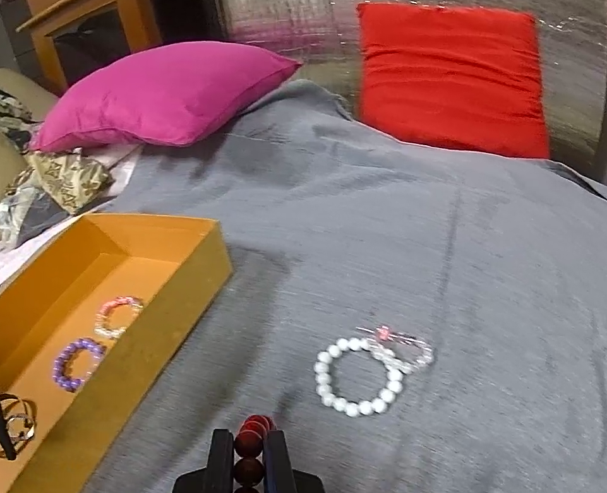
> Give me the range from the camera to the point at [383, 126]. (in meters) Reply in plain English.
The camera is 0.738 m from the point at [383, 126].
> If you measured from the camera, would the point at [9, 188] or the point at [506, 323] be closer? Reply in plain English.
The point at [506, 323], by the look of it.
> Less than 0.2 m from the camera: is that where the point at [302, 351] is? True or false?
false
